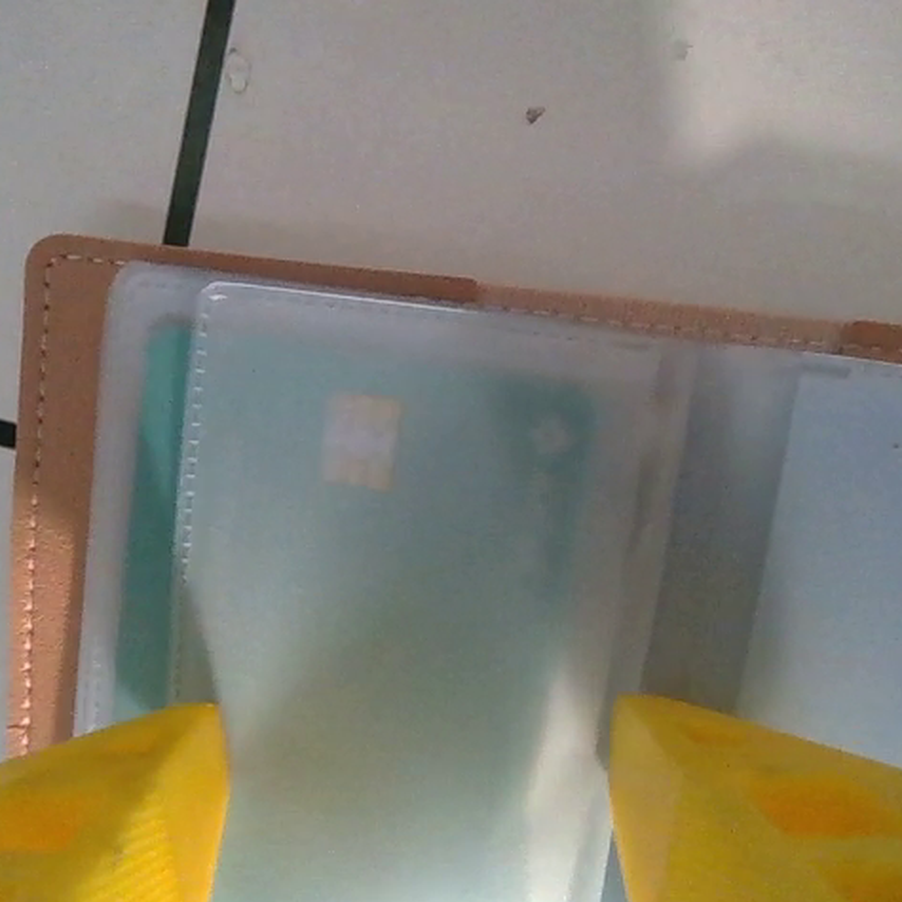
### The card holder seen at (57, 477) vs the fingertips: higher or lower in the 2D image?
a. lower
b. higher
b

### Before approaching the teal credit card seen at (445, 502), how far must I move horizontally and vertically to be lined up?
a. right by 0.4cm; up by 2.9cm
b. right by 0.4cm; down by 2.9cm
a

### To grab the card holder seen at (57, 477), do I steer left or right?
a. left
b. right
a

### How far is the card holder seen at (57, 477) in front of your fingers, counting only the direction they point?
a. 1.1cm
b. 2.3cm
b

